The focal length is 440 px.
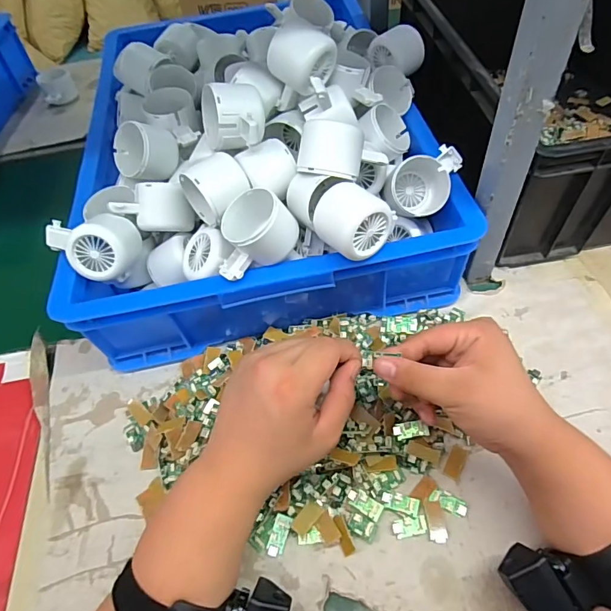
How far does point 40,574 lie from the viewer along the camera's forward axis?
393 mm

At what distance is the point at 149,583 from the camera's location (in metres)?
0.299

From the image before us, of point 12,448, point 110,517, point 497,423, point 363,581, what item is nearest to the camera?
point 497,423

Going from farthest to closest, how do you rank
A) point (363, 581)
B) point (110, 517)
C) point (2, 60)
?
point (2, 60) → point (110, 517) → point (363, 581)

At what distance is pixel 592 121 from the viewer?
677 mm

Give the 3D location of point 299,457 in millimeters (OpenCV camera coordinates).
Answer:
(-4, 108, 317)

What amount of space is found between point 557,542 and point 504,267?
307 mm

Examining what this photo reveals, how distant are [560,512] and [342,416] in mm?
165

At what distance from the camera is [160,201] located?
17.59 inches

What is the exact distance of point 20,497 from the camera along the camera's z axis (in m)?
0.437

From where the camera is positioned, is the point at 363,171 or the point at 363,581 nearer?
the point at 363,581

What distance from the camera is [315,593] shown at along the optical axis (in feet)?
1.187

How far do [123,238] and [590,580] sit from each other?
464mm

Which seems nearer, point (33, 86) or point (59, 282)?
point (59, 282)

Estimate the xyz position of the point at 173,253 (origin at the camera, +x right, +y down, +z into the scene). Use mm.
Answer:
(-134, -53, 455)

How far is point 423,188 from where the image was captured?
47.3 centimetres

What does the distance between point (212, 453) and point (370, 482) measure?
0.500 feet

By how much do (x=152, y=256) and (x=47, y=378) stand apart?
0.609 feet

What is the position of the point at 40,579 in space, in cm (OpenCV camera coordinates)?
(-22.6, 23.3, 39.1)

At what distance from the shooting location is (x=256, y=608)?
1.034ft

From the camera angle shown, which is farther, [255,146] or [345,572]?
[255,146]

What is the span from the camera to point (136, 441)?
452 mm

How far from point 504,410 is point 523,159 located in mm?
220
